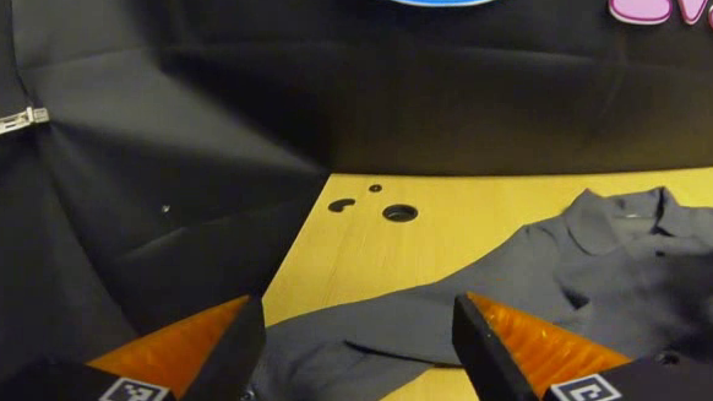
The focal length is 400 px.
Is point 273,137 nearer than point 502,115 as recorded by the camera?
No

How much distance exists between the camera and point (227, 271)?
0.657 metres

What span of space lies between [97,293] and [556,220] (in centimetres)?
70.2

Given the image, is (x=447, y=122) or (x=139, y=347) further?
(x=447, y=122)

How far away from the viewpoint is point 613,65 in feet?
1.532

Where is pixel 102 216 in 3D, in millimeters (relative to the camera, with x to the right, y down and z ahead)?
(-389, 47, 518)

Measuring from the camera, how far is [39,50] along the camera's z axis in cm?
38.3

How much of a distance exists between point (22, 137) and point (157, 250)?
296 mm

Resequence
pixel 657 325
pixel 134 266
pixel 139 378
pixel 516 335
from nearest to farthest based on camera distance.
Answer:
pixel 139 378 → pixel 516 335 → pixel 657 325 → pixel 134 266

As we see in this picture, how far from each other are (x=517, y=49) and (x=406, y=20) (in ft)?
0.546

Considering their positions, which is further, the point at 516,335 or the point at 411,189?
the point at 411,189

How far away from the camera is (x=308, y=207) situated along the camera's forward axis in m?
0.706

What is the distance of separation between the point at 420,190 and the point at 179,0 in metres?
0.511

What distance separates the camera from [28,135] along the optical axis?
1.313 feet

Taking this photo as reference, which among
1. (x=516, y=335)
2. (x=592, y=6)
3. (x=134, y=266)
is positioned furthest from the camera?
(x=134, y=266)

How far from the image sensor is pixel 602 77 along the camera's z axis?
1.592ft

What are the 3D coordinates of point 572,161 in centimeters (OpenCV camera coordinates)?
(37.5, -6.1, 60.5)

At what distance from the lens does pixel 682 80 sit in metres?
0.452

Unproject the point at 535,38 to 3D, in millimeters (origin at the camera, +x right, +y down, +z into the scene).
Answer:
(254, -244, 460)

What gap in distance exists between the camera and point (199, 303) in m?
0.634

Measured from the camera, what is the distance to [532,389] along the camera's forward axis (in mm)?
85

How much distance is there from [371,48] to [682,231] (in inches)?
21.43

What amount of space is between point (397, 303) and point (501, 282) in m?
0.114
